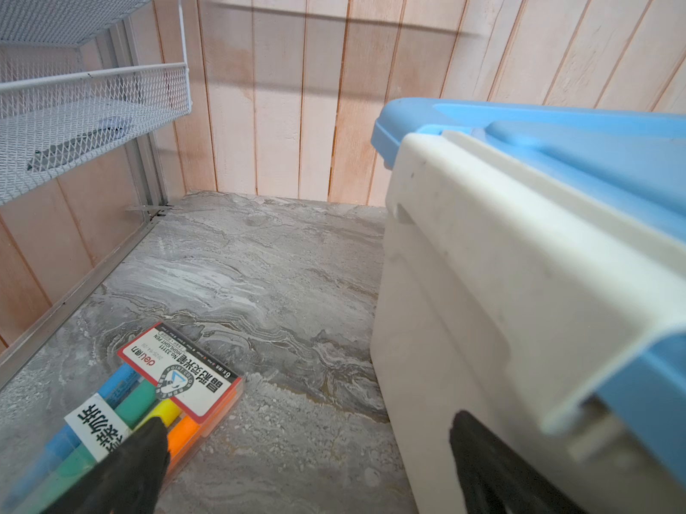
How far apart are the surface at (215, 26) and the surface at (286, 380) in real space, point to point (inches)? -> 16.3 inches.
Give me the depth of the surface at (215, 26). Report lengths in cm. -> 36.2 centimeters.
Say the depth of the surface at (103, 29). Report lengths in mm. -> 272 millimeters.
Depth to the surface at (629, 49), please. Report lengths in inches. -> 16.4 inches.
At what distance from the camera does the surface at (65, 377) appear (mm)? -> 193 millimeters.
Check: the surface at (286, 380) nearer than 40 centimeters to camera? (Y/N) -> Y.
